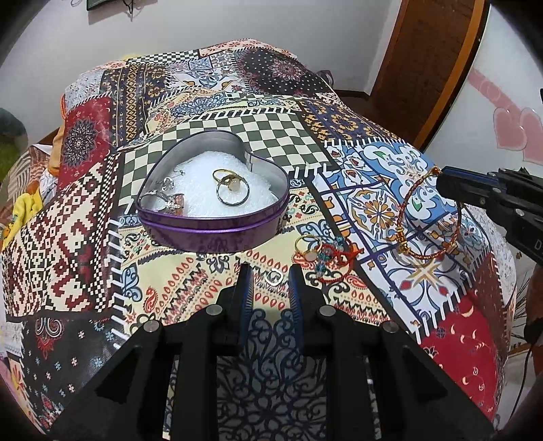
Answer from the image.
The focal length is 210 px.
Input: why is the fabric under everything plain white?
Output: it isn't plain white, it's a patchwork of lots of different patterns and colours.
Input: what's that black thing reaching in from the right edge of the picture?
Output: it's a black robot gripper holding a thin reddish cord or band.
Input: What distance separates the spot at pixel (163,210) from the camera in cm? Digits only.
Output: 11.7
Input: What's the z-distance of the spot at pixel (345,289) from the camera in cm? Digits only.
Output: 12.1
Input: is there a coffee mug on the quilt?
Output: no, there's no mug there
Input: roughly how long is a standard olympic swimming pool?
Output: 50 metres
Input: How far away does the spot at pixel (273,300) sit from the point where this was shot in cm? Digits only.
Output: 11.5
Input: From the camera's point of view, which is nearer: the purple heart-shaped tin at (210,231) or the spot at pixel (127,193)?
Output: purple heart-shaped tin at (210,231)
